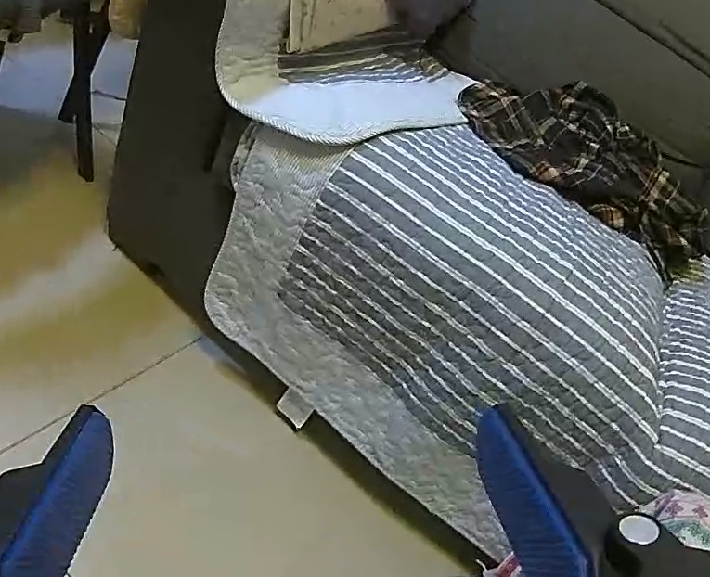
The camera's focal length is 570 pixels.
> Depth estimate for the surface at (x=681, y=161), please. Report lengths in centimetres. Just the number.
83.6
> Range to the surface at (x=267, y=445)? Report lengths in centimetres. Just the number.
72.3
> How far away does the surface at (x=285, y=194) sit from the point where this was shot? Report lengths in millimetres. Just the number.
614
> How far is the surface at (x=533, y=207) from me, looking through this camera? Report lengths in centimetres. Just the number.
61.6
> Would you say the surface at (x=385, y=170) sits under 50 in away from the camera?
yes
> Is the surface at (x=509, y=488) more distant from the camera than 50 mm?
yes
